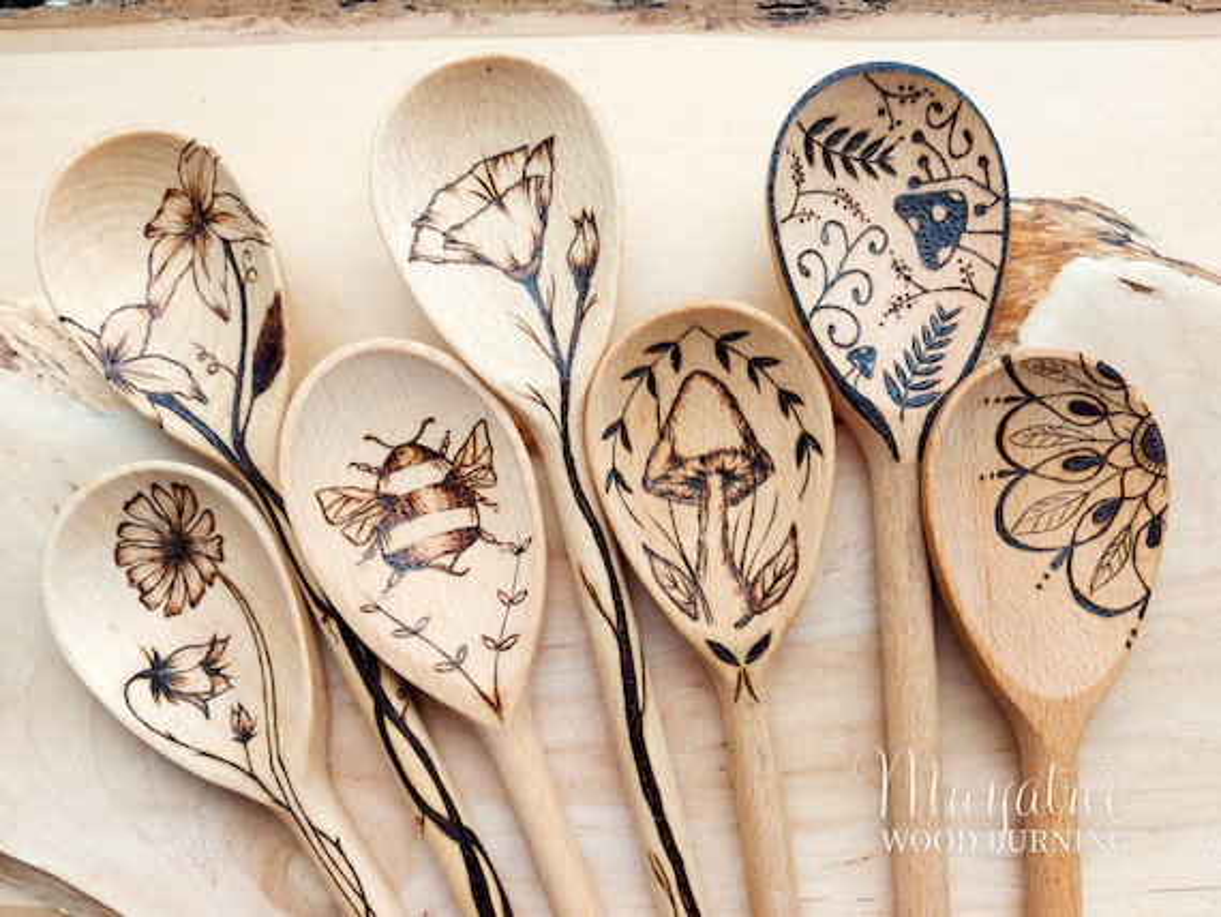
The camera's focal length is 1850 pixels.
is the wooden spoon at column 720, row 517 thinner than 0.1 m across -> Yep.
